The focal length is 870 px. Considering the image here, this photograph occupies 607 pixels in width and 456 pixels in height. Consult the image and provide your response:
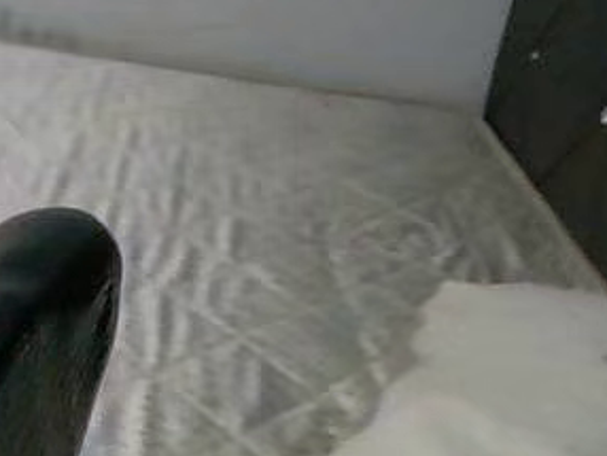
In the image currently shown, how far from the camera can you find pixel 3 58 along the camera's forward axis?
4.223 ft

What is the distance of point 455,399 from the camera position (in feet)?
1.713

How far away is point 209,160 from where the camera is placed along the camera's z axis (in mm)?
1109

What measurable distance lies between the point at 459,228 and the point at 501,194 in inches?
5.65

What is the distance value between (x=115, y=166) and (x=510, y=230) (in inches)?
19.25

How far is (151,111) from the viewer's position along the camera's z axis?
3.971 ft

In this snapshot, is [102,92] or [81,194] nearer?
[81,194]

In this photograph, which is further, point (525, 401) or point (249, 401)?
point (249, 401)

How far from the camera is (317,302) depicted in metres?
0.861

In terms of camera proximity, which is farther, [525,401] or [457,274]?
[457,274]

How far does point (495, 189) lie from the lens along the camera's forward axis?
1.183 meters

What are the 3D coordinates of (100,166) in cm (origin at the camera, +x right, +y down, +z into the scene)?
(-23.9, -7.3, 103.3)

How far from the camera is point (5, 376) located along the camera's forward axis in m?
0.070

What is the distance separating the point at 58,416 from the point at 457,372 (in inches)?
19.72

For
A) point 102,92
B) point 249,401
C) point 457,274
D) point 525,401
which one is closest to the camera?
point 525,401

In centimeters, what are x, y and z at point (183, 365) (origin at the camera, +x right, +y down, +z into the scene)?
(-10.1, 11.6, 73.5)

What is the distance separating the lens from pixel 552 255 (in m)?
1.035

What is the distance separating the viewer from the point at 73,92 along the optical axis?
1220 millimetres

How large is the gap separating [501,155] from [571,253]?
0.282 meters

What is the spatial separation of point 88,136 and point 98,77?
0.714 ft

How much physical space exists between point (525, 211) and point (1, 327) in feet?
3.634

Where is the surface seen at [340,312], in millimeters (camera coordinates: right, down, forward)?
(36, 83, 853)

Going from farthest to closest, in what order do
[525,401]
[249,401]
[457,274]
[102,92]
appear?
1. [102,92]
2. [457,274]
3. [249,401]
4. [525,401]
